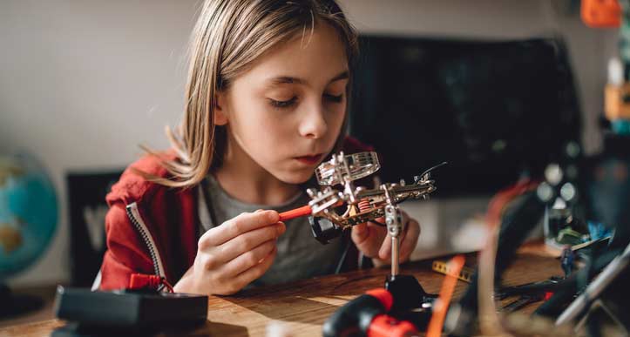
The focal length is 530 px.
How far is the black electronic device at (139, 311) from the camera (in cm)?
53.4
